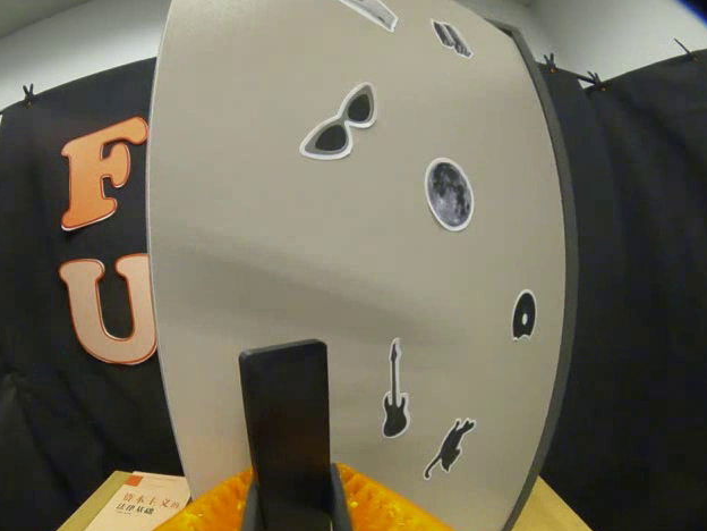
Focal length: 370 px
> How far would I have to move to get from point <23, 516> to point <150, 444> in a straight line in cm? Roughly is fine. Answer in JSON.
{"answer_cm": 54}
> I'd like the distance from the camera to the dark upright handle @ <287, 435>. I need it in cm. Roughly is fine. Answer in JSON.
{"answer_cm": 13}
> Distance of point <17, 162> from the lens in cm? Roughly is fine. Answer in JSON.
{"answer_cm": 69}
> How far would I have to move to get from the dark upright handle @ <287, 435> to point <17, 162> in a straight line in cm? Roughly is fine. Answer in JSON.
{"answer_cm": 114}
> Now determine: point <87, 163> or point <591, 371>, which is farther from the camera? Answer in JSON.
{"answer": "point <591, 371>"}
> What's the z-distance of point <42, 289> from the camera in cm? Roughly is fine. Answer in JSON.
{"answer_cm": 69}
